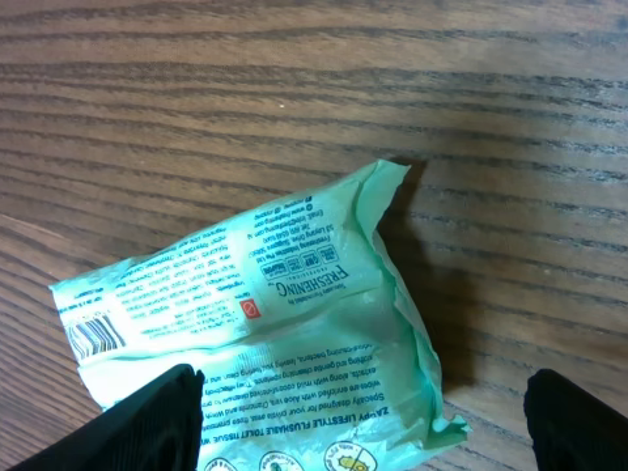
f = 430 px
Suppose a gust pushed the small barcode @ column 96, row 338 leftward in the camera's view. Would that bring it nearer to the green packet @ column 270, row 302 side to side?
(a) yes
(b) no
b

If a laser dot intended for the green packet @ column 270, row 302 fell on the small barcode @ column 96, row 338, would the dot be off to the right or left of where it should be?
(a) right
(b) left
b

